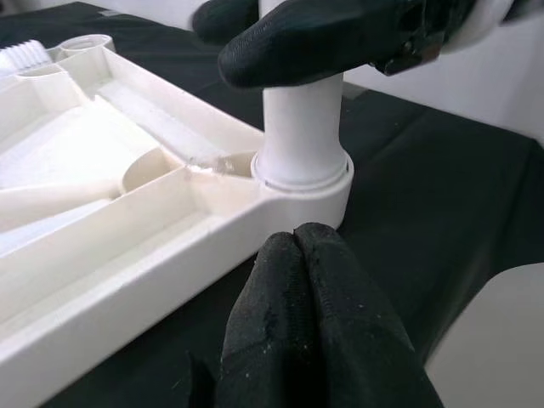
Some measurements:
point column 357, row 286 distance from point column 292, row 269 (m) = 0.013
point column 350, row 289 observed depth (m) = 0.063
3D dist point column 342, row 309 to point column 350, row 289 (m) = 0.006
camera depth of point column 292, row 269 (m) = 0.070
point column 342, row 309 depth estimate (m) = 0.059
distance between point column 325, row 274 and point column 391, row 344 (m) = 0.017
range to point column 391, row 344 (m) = 0.057
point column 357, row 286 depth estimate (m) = 0.065
